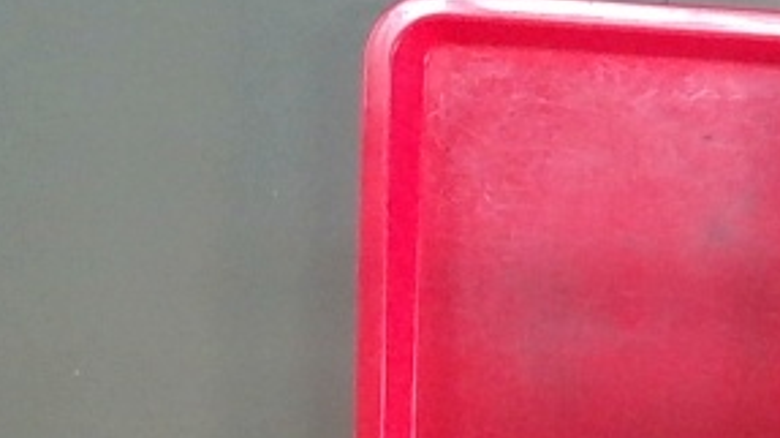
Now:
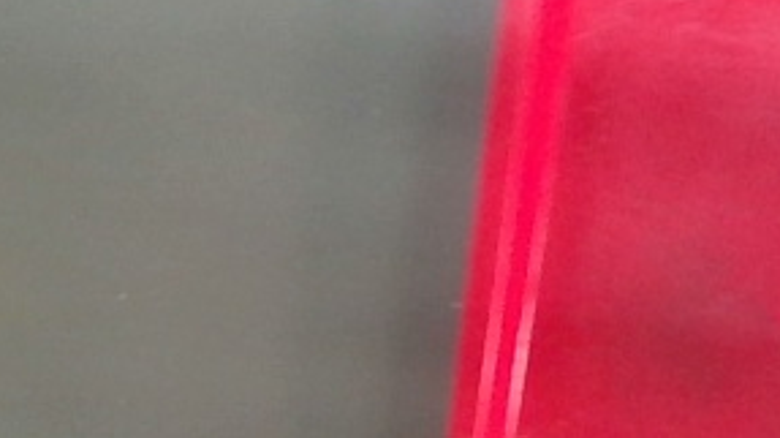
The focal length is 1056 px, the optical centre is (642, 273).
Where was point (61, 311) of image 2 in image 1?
[26, 392]
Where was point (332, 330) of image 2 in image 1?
[256, 381]
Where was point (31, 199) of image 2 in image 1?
out of view
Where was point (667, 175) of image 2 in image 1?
[515, 217]
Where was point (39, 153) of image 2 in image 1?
[2, 259]
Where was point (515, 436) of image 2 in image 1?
out of view
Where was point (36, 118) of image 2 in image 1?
out of view
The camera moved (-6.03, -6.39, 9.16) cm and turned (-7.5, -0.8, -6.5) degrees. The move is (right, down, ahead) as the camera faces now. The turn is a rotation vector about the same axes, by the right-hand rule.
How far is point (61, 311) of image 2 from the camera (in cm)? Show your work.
Same point in image 1: (26, 392)
Lens distortion: small
Corrected for the turn = (26, 392) rotated by (7.5, 0.8, 6.5) degrees = (45, 184)
Parallax in y = 184 − 311 = -127 px
Pixels from centre = 184 − 273 = -89 px
Depth = (focal length × move down − pixels from centre × move ahead) ÷ parallax = (1056 × (-6.39) − (-89) × 9.16) ÷ (-127) = (-6747.84 − (-815.24)) ÷ (-127) = -5932.6 ÷ (-127) = 46.7 cm
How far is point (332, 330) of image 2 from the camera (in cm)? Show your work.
Same point in image 1: (256, 381)
Lens distortion: small
Corrected for the turn = (256, 381) rotated by (7.5, 0.8, 6.5) degrees = (272, 199)
Parallax in y = 199 − 330 = -131 px
Pixels from centre = 199 − 273 = -74 px
Depth = (focal length × move down − pixels from centre × move ahead) ÷ parallax = (1056 × (-6.39) − (-74) × 9.16) ÷ (-131) = (-6747.84 − (-677.84)) ÷ (-131) = -6070 ÷ (-131) = 46.3 cm
